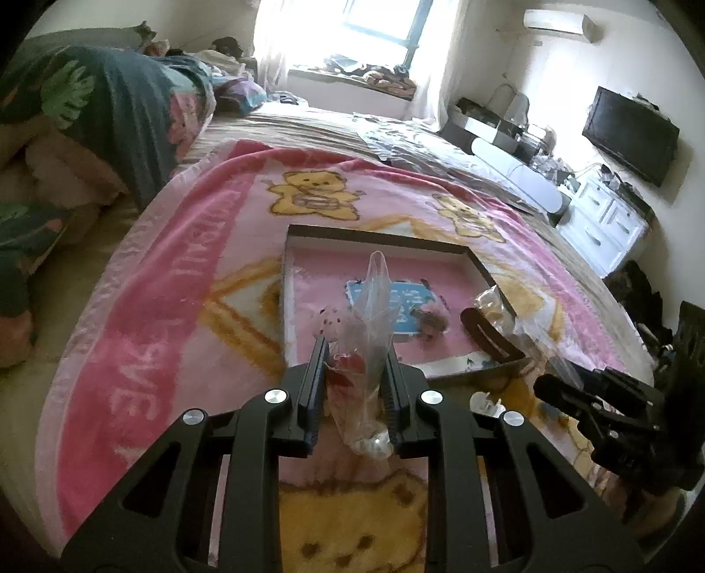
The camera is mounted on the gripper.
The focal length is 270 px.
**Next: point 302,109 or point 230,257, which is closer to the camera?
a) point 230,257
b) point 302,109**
a

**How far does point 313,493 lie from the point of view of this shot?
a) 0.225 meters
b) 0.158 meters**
b

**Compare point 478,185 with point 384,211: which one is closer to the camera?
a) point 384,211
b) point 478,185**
a

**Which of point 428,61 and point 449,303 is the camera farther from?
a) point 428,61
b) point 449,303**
a

